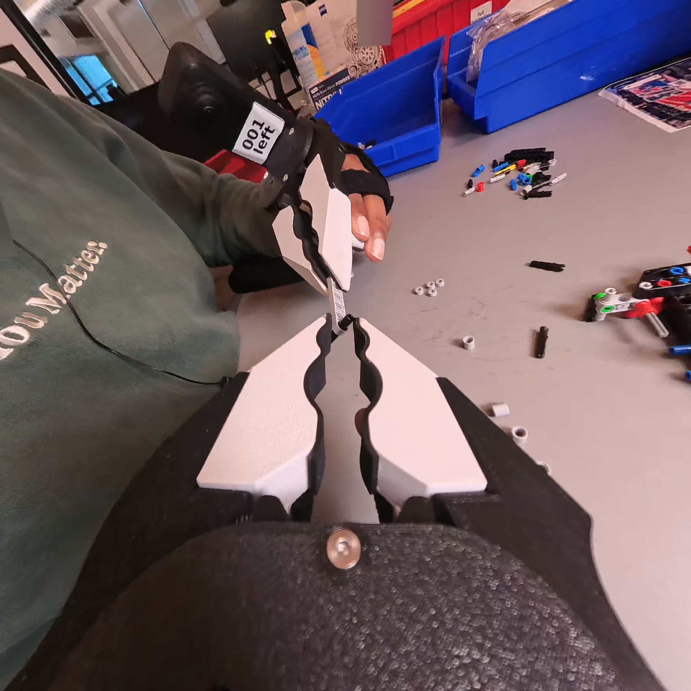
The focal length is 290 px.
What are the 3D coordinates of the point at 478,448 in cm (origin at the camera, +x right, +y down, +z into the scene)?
(3.3, 2.5, 7.1)

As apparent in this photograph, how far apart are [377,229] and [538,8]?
0.437 m

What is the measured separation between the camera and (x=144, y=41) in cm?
483.5

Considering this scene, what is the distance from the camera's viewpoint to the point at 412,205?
0.383 meters

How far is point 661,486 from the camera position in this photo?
13.0 cm

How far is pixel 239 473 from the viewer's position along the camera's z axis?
0.065m

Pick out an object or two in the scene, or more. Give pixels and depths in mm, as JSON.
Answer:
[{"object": "light grey holed beam", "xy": [338, 303], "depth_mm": 163}]

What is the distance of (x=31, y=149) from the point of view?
0.764ft

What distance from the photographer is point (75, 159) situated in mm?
257

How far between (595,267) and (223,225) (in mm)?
404

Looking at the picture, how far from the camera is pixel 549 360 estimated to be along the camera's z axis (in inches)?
7.28

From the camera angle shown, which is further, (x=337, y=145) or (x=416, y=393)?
(x=337, y=145)

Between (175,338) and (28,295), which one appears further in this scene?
(175,338)

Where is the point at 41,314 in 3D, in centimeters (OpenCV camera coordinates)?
(-19.2, -2.0, 18.3)

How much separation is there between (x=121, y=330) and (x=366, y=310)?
201mm

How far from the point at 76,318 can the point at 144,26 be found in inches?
296.66

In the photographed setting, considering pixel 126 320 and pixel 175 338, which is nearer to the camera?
pixel 126 320

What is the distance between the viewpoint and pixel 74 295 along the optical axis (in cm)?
20.2
